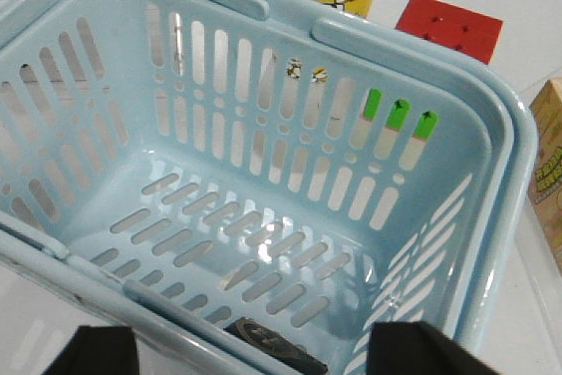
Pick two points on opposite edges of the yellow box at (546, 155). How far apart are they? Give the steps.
True span ≈ 13.8 cm
Edge pixels: (546, 82), (546, 238)
Span in the image = 238 − 82 = 156 px
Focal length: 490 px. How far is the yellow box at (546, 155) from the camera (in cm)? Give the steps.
Distance = focal length × true span / span in the image = 490 × 13.8 / 156 = 43.3 cm
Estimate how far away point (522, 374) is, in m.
0.382
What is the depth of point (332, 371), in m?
0.370
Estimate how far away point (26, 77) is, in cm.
33.3
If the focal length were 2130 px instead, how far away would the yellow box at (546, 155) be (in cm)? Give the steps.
Distance = focal length × true span / span in the image = 2130 × 13.8 / 156 = 188.4 cm
